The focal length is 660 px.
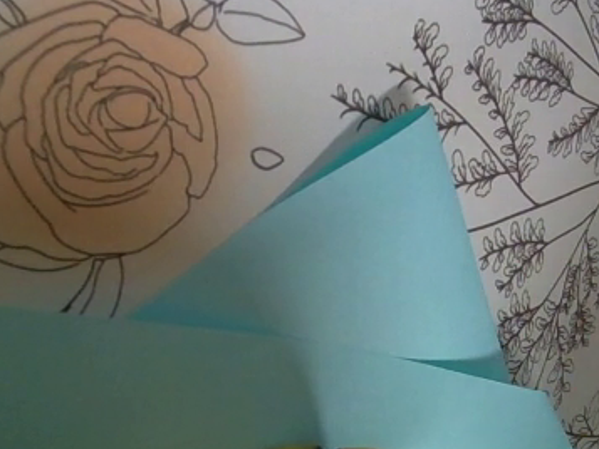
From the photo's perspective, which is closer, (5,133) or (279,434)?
(5,133)

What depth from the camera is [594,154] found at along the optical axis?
0.126 meters

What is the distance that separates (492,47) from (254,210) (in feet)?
0.162

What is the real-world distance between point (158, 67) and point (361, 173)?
3.1 cm

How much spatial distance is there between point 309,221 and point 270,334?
0.051ft

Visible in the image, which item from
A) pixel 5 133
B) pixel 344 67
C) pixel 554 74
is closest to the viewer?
pixel 5 133

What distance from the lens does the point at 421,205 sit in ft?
0.315

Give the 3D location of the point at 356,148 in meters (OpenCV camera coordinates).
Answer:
(0.008, -0.010, 0.089)

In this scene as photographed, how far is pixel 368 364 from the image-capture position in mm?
95

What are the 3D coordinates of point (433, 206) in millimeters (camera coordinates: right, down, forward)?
(20, -3, 98)

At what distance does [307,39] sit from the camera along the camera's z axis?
8.1 centimetres

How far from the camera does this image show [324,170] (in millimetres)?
87

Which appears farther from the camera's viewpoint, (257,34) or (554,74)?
(554,74)

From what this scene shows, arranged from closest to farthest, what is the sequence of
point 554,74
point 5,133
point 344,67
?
point 5,133 → point 344,67 → point 554,74

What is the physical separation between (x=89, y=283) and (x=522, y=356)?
8.6 centimetres

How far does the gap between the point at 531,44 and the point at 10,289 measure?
0.088 metres

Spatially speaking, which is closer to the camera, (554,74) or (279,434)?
(279,434)

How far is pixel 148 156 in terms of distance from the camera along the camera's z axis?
0.072 m

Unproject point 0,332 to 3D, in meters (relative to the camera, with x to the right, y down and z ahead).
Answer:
(-0.030, 0.011, 0.065)

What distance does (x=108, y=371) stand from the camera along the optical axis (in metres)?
0.072

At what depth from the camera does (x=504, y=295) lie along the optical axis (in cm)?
11.6

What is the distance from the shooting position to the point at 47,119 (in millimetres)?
65

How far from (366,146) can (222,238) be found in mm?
25
